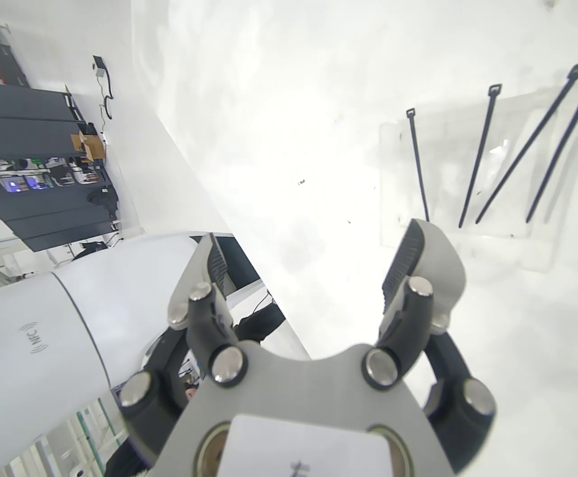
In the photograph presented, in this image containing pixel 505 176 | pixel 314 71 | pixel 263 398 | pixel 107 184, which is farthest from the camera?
pixel 107 184

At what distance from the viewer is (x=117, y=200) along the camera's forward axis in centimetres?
412.4

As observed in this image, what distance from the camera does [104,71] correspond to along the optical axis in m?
2.382

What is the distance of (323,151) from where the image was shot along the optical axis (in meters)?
0.214

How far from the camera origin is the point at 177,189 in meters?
2.211

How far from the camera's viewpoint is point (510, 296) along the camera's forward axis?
0.152 m

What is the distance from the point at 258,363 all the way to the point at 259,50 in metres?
0.290

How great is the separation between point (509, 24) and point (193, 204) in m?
2.349

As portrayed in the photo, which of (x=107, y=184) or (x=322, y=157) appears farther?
(x=107, y=184)

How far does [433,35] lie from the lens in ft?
0.448

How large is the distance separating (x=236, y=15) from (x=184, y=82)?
0.158 meters

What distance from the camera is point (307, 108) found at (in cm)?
21.0

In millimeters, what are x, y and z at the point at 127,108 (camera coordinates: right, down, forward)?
(-2080, -1327, 2334)

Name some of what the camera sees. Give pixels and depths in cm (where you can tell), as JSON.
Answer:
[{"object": "clear tray", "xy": [452, 148]}, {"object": "table", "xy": [280, 113], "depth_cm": 23.4}]

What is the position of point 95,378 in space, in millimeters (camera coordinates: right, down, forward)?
(-304, 223, 288)

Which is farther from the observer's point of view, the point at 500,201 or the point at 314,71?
the point at 314,71

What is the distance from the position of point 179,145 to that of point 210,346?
462 millimetres

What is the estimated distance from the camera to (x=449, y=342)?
0.246 feet
